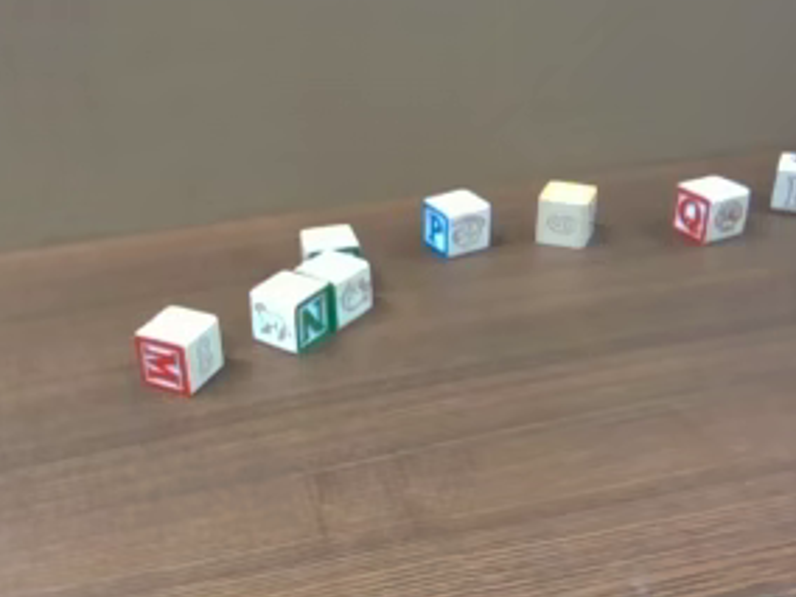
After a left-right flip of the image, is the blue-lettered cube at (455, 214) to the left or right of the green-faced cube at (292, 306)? left
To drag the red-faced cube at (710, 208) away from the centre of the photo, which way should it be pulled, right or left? right
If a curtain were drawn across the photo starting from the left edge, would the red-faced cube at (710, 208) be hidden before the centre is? no
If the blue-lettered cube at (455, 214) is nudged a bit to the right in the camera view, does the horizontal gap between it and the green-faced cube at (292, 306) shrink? no
